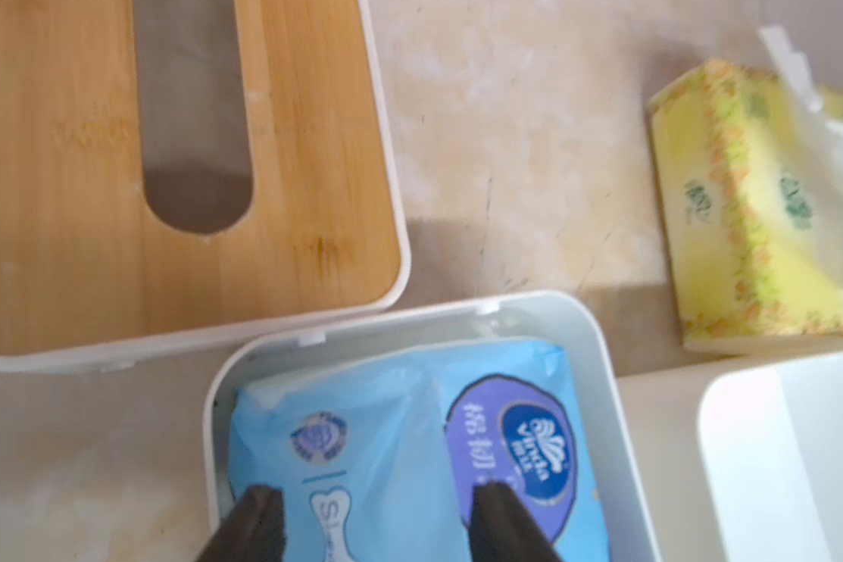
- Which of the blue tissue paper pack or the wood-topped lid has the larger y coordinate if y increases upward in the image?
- The wood-topped lid
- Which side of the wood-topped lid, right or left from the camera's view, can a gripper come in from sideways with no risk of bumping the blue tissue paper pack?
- Left
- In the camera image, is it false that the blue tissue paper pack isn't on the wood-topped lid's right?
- Yes
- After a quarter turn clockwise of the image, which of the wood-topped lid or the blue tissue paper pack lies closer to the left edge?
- The blue tissue paper pack
